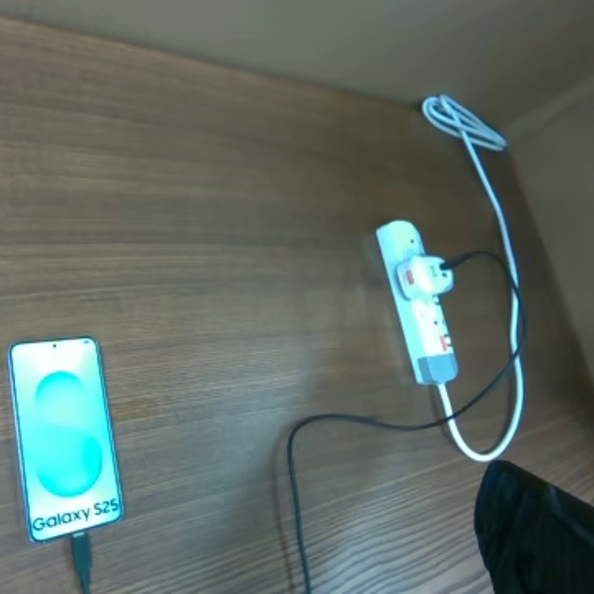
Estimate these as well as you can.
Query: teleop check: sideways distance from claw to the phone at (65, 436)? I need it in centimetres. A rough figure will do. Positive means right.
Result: -12
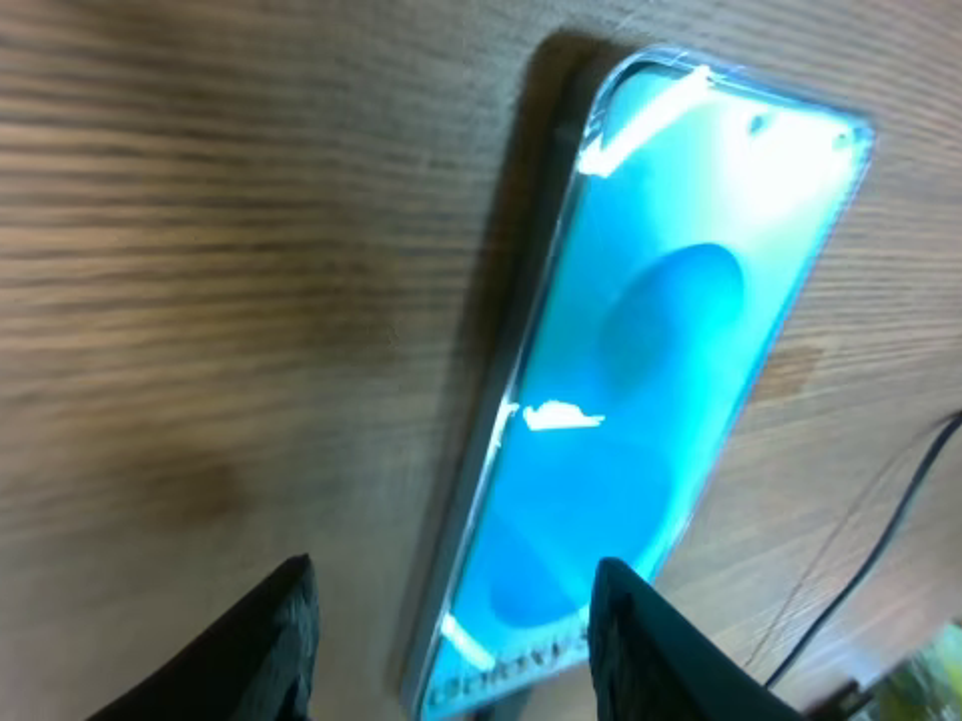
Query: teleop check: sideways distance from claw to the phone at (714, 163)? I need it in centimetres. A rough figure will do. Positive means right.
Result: 4
